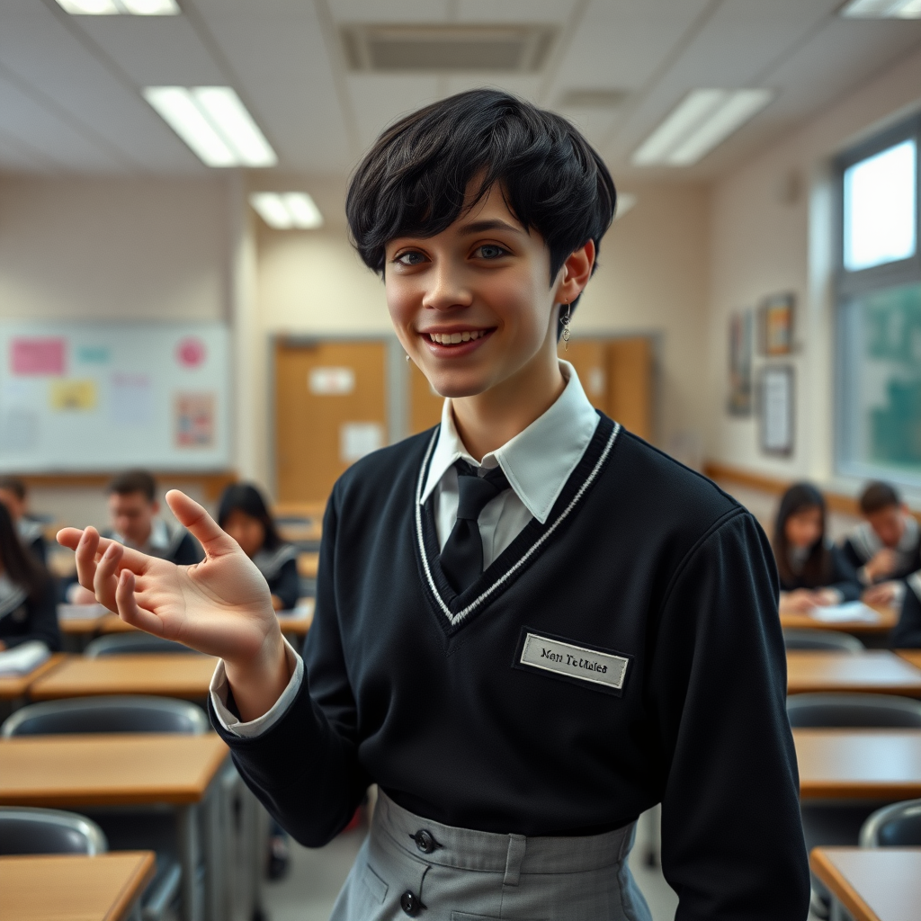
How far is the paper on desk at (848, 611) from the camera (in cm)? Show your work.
Endpoints: (808, 613), (879, 614)
Real size: about 28.9 cm
Size in pixels = sqrt((879 - 808)^2 + (614 - 613)^2) = 71 px
Focal length: about 910 px
Distance from the camera = focal length * real size / size in pixels = 910 * 28.9 / 71 = 370.4 cm
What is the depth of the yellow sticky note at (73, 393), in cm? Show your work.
Endpoints: (49, 395), (97, 395)
Real size: about 35.7 cm
Size in pixels = 97 - 49 = 48 px
Distance from the camera = focal length * real size / size in pixels = 910 * 35.7 / 48 = 676.8 cm
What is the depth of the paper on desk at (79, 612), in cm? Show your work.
Endpoints: (57, 612), (108, 611)
Real size: about 21.4 cm
Size in pixels = sqrt((108 - 57)^2 + (612 - 611)^2) = 51 px
Distance from the camera = focal length * real size / size in pixels = 910 * 21.4 / 51 = 381.8 cm
